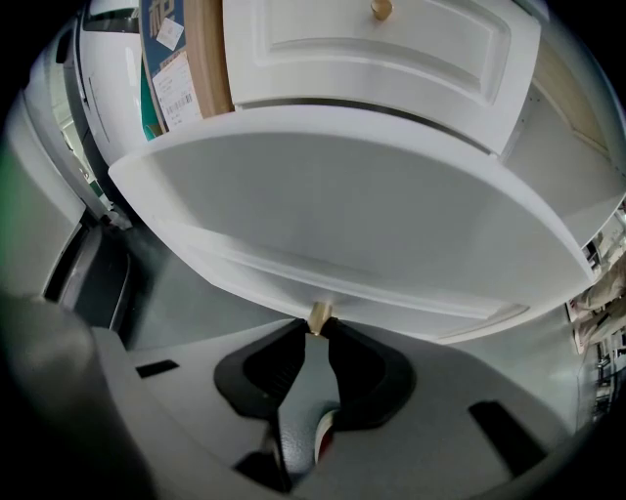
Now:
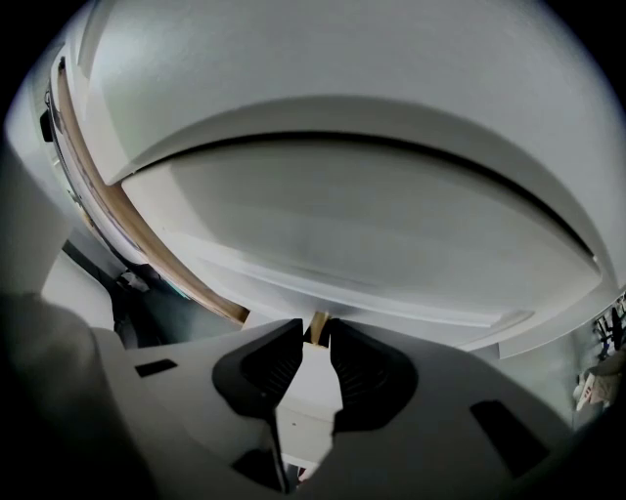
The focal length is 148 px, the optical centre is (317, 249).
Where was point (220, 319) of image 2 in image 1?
hidden
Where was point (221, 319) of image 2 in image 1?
hidden
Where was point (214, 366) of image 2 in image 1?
on the gripper
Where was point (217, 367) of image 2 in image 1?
on the gripper
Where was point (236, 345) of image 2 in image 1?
on the gripper
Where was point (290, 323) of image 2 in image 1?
on the gripper
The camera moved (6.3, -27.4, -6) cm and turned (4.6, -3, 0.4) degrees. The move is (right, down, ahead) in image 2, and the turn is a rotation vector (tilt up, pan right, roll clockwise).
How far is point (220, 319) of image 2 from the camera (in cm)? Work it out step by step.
In image 1: hidden, so can't triangulate
Depth by eye ≈ 46.4 cm
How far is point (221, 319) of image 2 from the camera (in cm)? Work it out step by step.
In image 1: hidden, so can't triangulate
Depth by eye ≈ 46.5 cm
